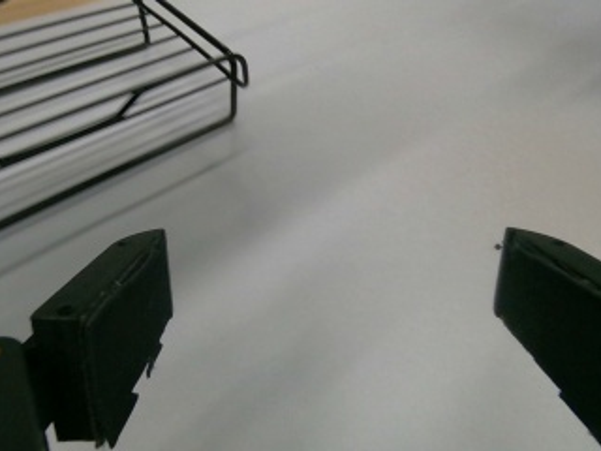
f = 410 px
Question: Is it the rack at [32, 121] or pixel [115, 68] that's closer to the camera?
Answer: rack at [32, 121]

Question: Is it pixel [109, 431] or pixel [269, 367] that's closer to the camera?
Answer: pixel [109, 431]

Question: Is it pixel [404, 312] or pixel [354, 89] that's closer to the camera?
Answer: pixel [404, 312]

